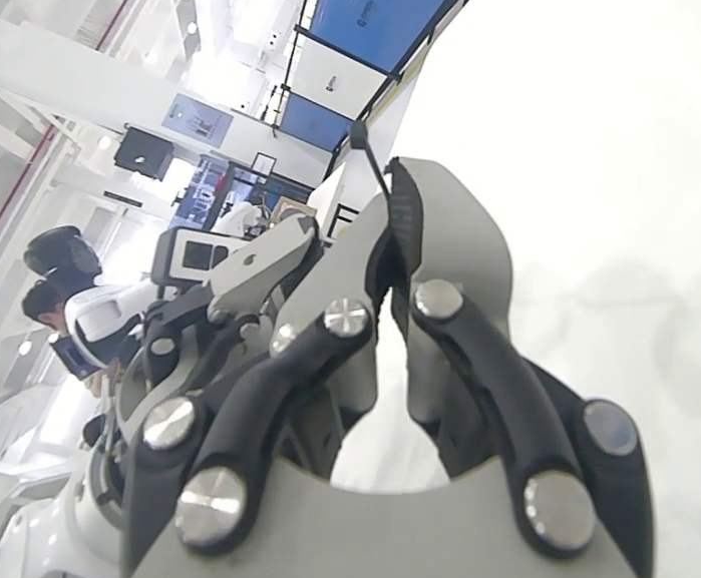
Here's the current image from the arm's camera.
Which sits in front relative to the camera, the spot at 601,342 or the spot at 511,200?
spot at 601,342

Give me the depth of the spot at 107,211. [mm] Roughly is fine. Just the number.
4748

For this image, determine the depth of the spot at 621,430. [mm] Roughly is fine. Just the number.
69

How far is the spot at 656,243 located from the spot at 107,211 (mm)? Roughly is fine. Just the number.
5258

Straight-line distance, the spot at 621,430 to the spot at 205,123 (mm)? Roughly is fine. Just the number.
3836

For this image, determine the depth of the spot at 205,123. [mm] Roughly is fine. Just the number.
3481

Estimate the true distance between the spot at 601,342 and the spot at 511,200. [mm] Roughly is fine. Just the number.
126

